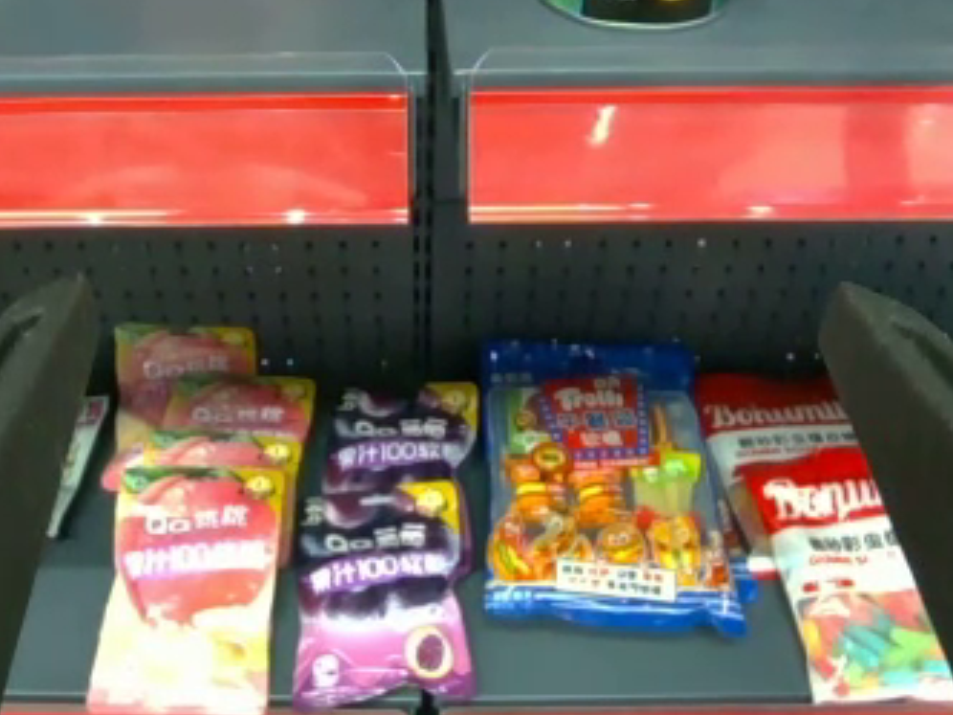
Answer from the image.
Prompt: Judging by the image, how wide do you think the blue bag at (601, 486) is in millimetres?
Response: 156 millimeters

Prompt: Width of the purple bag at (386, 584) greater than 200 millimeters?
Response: No

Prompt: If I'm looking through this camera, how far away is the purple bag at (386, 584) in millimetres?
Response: 604 millimeters

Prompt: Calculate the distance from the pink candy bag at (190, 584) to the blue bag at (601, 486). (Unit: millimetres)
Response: 282 millimeters

